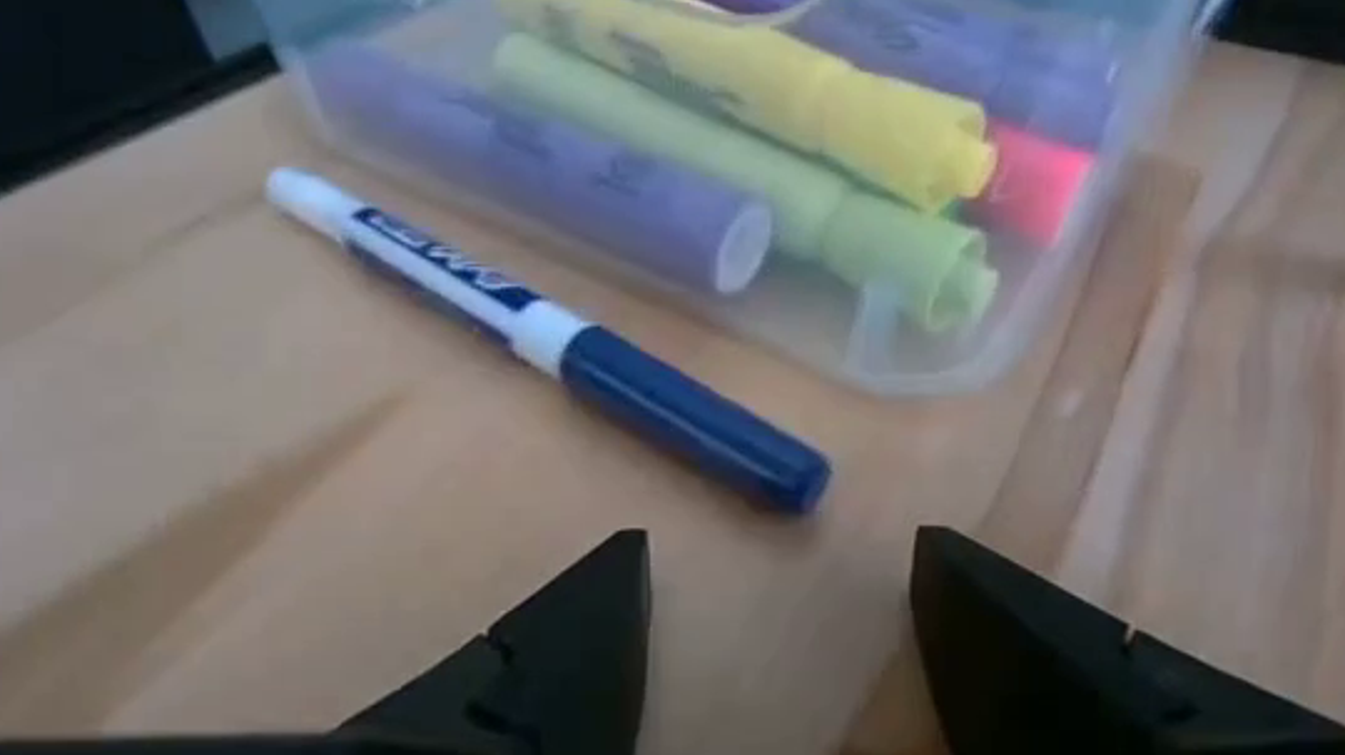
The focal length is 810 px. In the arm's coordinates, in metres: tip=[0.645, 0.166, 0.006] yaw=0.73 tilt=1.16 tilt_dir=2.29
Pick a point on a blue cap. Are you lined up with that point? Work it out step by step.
Blue cap: at (696, 422)
Going straight down, the gripper lands at: (793, 561)
Gap right in the image ≈ -0.014 m
Gap up in the image ≈ 0.015 m
Image right, in the arm's axes = (cos(yaw), sin(yaw)) = (cos(0.73), sin(0.73)) = (0.745, 0.667)
Image up, in the arm's axes = (-sin(yaw), cos(yaw)) = (-0.667, 0.745)
Move = gap right × image right + gap up × image up = -0.014 × (0.745, 0.667) + 0.015 × (-0.667, 0.745) = (-0.020, 0.002) m
Target = tip + move = (0.645, 0.166) + (-0.020, 0.002) = (0.625, 0.168) m
Distance to move = √((-0.020)² + 0.002²) = 0.02010 m
Lined up (within 0.02 m)? 0.02010 ≥ 0.02, so no
